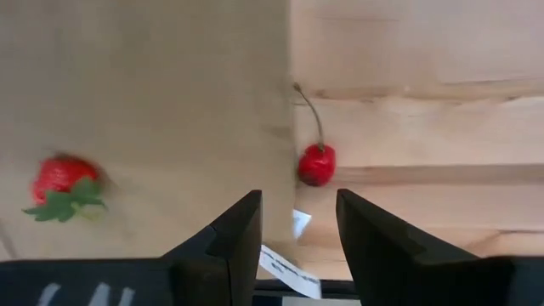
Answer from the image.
Operator: What's the 3D distance the spot at pixel [530, 288] to the spot at pixel [356, 152]? (in cm) A rough figure will do.
Robot: 11 cm
Operator: Can you tell me whether the spot at pixel [267, 241] or the spot at pixel [363, 235] is closer to the camera?
Robot: the spot at pixel [363, 235]
Operator: Tell me the distance between the camera and the spot at pixel [370, 221]. (in cm) A rough figure will do.
Robot: 8 cm
Operator: What's the camera's distance to the spot at pixel [356, 152]? (in cm) A rough figure will do.
Robot: 15 cm
Operator: For this image, determine the depth of the spot at pixel [411, 82]. (in cm) A rough figure will do.
Robot: 13 cm
